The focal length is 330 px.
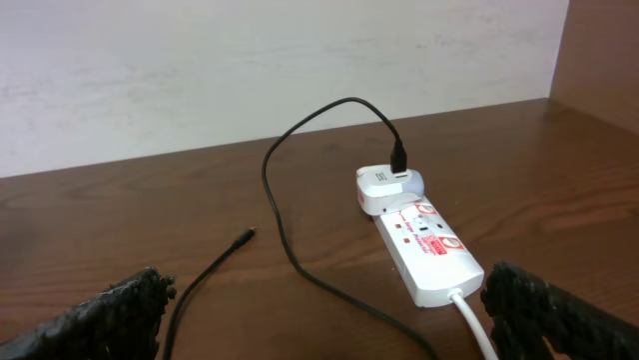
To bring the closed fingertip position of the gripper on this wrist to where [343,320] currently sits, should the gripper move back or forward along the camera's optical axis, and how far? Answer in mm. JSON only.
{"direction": "forward", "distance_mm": 182}

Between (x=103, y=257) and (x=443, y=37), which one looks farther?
(x=443, y=37)

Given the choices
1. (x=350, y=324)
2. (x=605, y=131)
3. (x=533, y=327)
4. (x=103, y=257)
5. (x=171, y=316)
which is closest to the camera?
(x=533, y=327)

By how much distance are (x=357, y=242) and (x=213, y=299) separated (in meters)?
0.159

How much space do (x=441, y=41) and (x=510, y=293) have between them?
0.592 metres

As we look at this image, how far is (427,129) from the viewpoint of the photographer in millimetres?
592

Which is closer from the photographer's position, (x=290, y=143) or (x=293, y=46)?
(x=293, y=46)

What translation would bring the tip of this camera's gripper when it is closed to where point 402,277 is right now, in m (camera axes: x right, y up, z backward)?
(0.081, -0.058, -0.210)

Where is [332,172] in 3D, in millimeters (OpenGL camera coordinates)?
(24, 9, -493)

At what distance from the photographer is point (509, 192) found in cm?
40.7

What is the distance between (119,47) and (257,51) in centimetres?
21.5

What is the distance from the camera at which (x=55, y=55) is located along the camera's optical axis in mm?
501

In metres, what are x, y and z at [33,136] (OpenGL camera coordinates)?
(-0.492, 0.073, -0.557)

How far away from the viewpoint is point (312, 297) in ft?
0.986

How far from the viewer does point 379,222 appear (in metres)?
0.355

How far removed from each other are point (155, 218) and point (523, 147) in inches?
21.74

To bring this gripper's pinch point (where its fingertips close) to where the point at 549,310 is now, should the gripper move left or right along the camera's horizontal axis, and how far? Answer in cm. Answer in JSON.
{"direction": "right", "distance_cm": 5.1}

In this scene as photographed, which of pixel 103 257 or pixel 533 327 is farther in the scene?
pixel 103 257

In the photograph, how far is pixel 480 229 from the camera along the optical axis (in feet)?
1.168

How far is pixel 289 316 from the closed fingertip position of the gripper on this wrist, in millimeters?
211

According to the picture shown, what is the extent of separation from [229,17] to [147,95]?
192 mm

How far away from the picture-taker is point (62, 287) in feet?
1.128

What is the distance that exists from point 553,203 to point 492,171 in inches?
3.43

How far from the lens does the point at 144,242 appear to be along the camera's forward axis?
394 millimetres

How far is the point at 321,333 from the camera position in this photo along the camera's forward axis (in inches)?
10.54

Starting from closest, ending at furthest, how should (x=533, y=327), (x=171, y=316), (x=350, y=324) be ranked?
(x=533, y=327) < (x=350, y=324) < (x=171, y=316)

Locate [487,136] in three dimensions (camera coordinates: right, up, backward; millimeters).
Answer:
(288, 71, -544)
